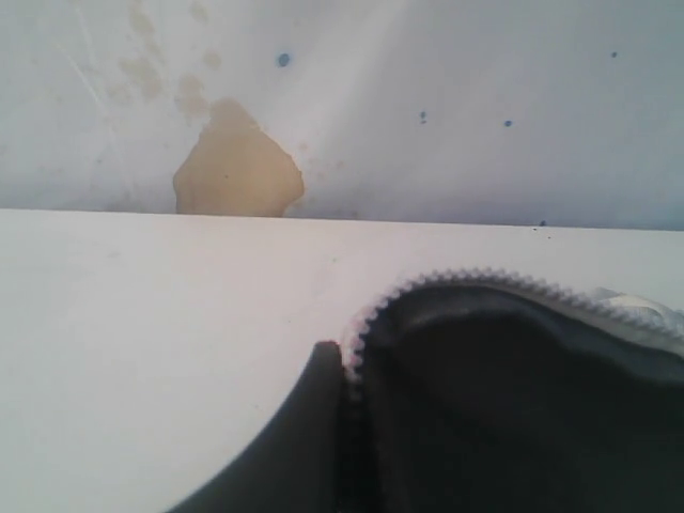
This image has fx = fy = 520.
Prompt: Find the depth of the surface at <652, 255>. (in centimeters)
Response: I'd say 50.3 centimeters.

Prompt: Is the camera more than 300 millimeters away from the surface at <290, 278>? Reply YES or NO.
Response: YES

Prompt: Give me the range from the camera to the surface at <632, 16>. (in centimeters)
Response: 36.9 centimeters from the camera.

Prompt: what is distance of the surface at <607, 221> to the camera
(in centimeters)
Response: Its depth is about 53.6 centimeters.

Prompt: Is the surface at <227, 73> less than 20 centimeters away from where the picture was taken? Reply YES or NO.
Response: NO

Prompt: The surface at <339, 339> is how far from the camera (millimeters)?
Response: Depth: 406 millimeters.

